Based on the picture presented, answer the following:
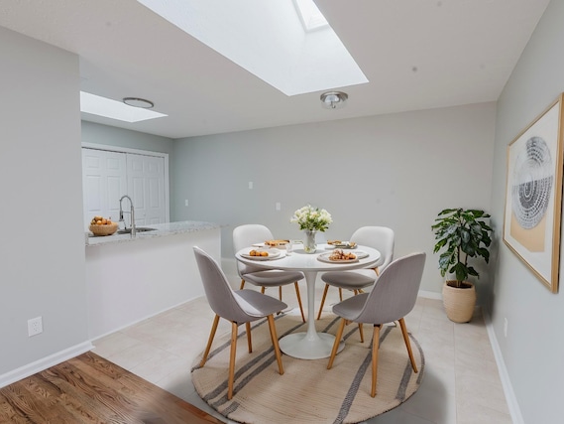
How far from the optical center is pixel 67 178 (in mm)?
2282

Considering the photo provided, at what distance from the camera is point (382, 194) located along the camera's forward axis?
376 cm

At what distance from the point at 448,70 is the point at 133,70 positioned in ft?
8.14

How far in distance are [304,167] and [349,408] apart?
3086 millimetres

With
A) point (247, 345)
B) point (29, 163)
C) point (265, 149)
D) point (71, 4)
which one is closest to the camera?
point (71, 4)

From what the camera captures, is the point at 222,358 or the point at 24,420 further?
the point at 222,358

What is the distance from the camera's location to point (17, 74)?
2009mm

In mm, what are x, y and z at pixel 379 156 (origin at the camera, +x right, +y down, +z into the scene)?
(1199, -682, 3743)

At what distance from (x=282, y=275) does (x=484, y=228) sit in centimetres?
199

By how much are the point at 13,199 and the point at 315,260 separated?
1975 millimetres

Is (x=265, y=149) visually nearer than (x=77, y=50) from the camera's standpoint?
No

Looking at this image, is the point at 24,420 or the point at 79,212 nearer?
the point at 24,420

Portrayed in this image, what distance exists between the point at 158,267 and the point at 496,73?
137 inches

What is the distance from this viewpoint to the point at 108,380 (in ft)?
6.73

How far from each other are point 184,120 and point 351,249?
9.84ft

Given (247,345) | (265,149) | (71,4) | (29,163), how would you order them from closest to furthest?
(71,4) → (29,163) → (247,345) → (265,149)

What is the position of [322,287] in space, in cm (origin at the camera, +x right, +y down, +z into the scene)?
(56, 102, 418)

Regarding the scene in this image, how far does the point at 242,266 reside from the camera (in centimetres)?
296

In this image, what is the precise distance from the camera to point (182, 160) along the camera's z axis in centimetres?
555

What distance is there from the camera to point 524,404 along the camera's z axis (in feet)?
4.90

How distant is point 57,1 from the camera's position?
65.3 inches

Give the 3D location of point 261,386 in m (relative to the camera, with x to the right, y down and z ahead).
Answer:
(-0.13, 1.09, 1.94)

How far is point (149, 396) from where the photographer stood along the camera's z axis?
189 cm
